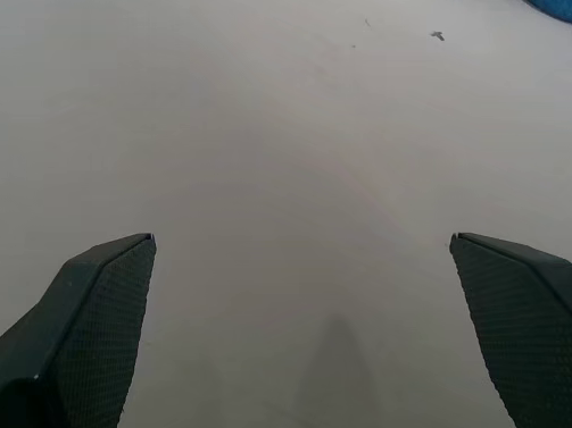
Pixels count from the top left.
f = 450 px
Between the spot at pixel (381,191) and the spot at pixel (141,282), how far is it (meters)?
about 0.096m
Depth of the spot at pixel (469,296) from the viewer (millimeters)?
about 95mm
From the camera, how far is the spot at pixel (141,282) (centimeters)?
about 9.1cm
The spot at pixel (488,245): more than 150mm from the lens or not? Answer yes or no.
no
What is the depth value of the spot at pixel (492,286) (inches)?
about 3.4in
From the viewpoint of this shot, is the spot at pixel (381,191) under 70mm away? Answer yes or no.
no
